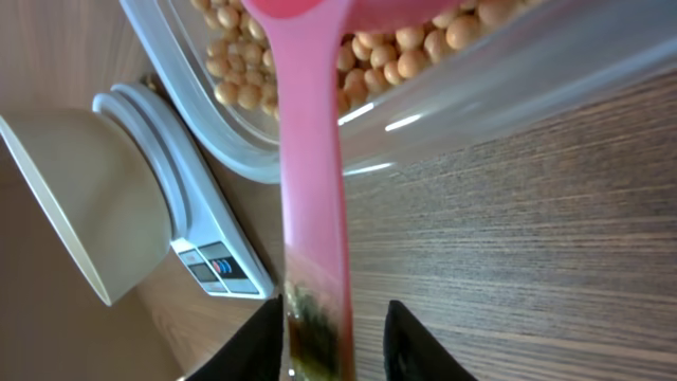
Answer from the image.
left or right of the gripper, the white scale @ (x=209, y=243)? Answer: Left.
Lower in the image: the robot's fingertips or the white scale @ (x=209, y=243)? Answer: The robot's fingertips.
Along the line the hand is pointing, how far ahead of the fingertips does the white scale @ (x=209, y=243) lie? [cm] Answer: 18 centimeters.
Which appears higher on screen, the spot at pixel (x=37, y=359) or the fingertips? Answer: The fingertips.
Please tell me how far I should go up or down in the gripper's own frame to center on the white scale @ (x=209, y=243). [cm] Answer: Down: 9 centimeters.
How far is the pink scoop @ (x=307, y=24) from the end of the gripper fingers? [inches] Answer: 3 inches.
